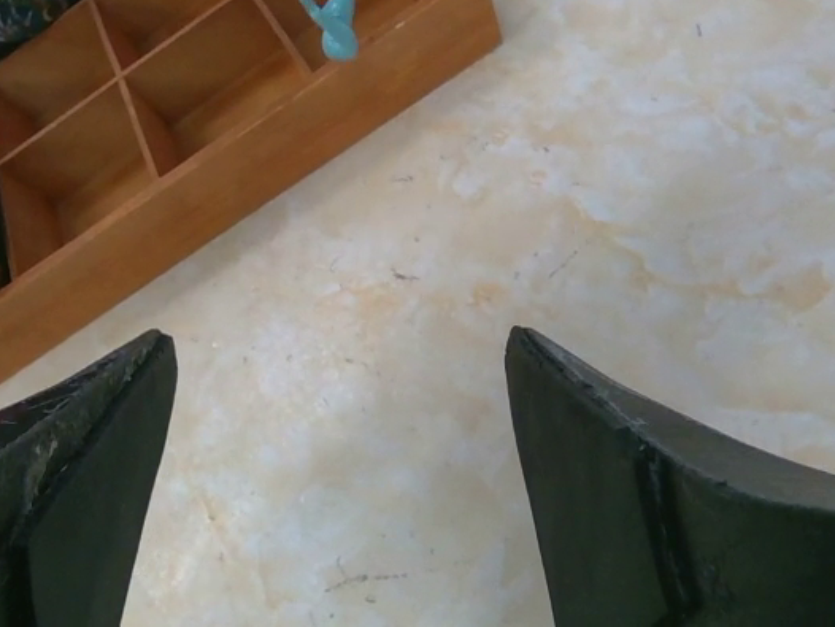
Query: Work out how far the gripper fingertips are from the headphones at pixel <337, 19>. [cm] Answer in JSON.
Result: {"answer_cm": 17.5}
